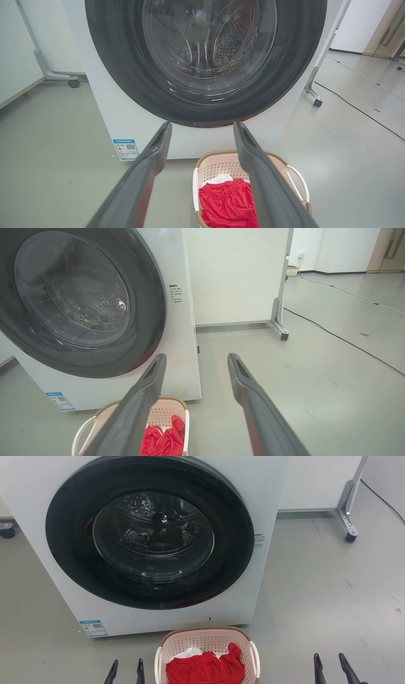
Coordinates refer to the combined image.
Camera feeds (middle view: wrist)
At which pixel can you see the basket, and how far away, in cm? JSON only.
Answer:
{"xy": [167, 411], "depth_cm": 51.9}

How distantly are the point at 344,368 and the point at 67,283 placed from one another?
1.080 meters

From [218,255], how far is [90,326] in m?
0.746

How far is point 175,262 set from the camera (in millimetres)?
361

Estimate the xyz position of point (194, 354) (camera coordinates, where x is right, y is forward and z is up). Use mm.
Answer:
(-28, 504, 1)

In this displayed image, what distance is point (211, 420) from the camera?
1.869ft

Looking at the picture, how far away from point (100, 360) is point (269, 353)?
782mm

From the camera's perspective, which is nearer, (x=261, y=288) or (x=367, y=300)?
(x=261, y=288)

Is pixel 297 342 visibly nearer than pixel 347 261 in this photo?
Yes

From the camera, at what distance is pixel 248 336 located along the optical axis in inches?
41.59

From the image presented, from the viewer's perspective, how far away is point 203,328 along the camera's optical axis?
1.169m

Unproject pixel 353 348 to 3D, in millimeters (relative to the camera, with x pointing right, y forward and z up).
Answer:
(802, 803, 29)

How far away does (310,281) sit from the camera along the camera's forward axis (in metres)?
2.248

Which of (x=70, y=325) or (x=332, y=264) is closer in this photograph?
(x=70, y=325)

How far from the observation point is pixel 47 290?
412mm

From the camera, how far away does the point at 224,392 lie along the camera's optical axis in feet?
2.199

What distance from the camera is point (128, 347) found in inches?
17.72

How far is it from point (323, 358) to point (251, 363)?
355 millimetres
